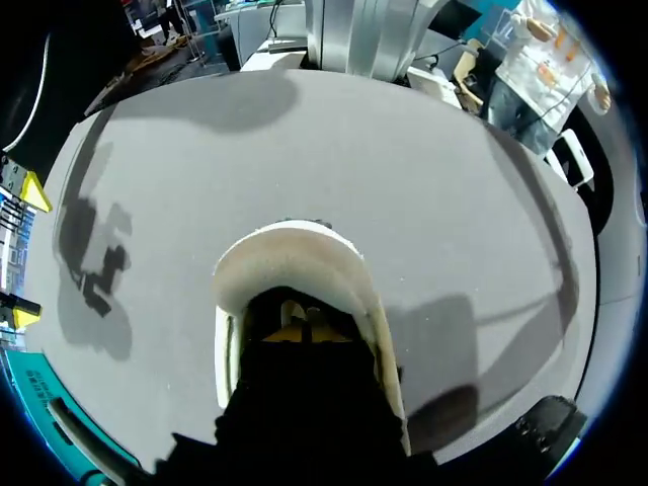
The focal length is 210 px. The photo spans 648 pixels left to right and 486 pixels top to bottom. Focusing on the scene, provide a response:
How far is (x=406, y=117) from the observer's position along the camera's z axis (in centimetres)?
21.7

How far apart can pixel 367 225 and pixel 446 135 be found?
0.582ft

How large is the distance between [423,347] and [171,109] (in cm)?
42.9

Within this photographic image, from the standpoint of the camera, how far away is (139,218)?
17.7 cm

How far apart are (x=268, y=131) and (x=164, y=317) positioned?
0.215 metres

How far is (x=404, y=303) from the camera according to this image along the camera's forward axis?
0.162 metres

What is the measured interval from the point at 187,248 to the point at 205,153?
0.106m

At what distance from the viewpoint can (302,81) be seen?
0.231 meters

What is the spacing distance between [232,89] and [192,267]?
244 mm

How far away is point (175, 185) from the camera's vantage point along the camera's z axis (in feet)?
0.613

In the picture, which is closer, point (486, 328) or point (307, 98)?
point (486, 328)

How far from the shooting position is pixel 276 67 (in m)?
0.560

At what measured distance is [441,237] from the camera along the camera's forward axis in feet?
0.582

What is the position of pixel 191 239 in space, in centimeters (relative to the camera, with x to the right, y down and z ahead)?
(-11.3, -0.2, 17.3)

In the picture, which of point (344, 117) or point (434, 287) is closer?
point (434, 287)

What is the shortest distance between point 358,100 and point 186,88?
275mm

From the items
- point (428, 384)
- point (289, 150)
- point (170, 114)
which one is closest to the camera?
point (428, 384)

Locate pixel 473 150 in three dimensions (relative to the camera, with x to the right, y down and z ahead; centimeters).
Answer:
(21.1, -12.2, 21.0)

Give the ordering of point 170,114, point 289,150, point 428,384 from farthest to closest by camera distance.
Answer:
1. point 170,114
2. point 289,150
3. point 428,384

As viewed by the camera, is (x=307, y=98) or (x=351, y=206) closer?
(x=351, y=206)

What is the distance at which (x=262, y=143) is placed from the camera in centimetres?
20.0

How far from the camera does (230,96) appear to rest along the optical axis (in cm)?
22.3

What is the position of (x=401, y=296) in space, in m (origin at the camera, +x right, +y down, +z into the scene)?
(0.071, 0.045, 0.163)
